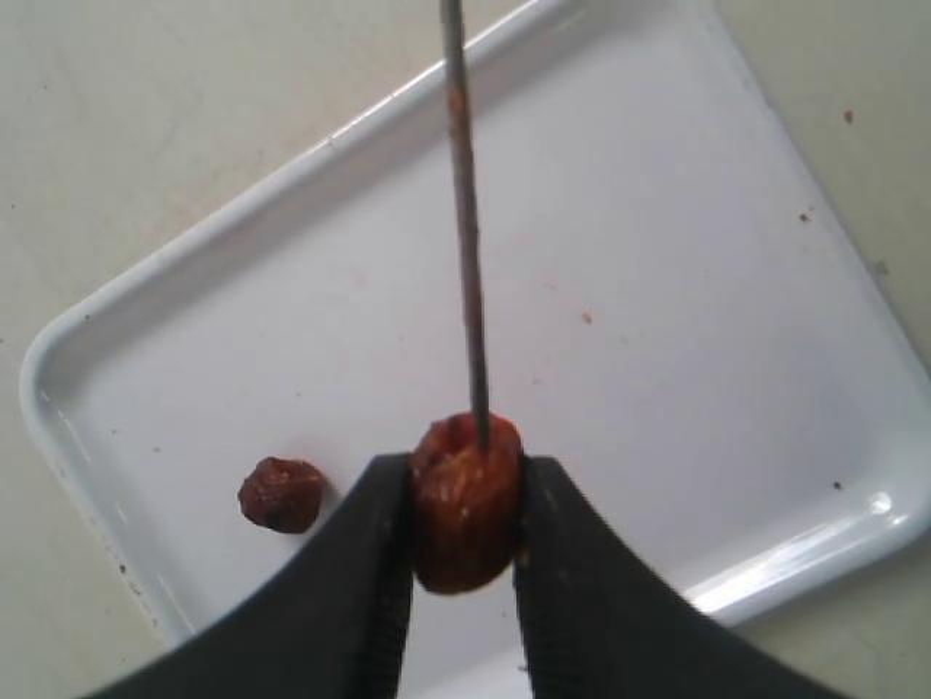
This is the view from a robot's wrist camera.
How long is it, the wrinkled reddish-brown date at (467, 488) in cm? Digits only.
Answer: 2.7
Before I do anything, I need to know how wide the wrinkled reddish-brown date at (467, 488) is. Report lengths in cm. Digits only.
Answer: 1.6
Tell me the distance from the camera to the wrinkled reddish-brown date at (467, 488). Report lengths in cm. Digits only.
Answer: 10.8
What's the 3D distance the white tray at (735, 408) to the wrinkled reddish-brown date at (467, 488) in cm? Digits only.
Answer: 14.0
